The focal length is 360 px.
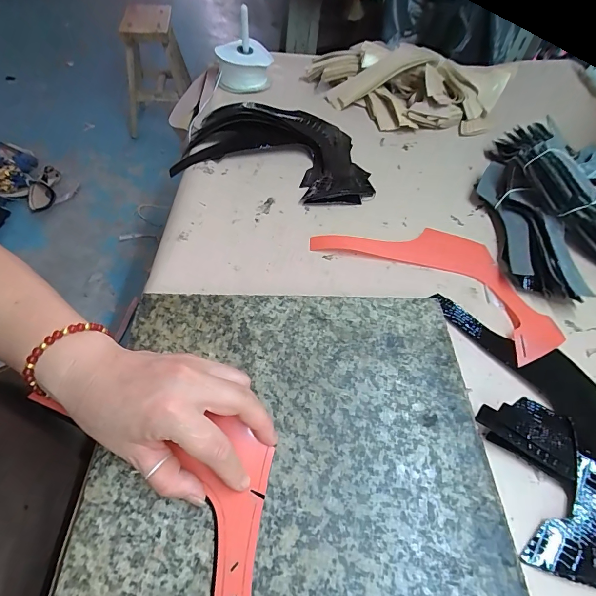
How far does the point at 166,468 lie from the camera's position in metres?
0.239

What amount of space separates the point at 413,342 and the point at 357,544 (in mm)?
172

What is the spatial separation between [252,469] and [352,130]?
1.721 ft

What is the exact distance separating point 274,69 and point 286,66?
0.029 m

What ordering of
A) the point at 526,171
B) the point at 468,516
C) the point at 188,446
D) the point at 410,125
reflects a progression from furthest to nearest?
the point at 410,125
the point at 526,171
the point at 468,516
the point at 188,446

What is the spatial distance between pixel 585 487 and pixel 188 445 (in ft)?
1.000

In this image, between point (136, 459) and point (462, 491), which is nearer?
point (136, 459)

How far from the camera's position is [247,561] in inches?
9.19

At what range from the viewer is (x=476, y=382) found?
0.343 m

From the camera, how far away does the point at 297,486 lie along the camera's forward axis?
26.3 cm

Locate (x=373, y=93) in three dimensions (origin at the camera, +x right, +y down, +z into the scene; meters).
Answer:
(0.129, -0.350, 0.620)

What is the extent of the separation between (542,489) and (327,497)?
0.179m

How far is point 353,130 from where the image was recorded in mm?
583

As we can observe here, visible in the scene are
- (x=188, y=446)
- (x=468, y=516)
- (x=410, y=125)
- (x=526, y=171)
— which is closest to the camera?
(x=188, y=446)

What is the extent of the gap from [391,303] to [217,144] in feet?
1.209

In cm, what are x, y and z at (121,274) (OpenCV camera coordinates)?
(-63.3, -8.3, 129.8)

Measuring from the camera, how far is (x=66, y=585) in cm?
22.3

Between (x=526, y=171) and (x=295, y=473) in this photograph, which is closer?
(x=295, y=473)

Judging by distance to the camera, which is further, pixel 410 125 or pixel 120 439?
pixel 410 125

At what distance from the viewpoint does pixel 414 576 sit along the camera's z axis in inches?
9.31

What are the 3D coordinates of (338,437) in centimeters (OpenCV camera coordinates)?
(3.2, 11.0, 28.6)

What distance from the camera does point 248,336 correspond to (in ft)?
1.094

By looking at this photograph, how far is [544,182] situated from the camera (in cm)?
43.4
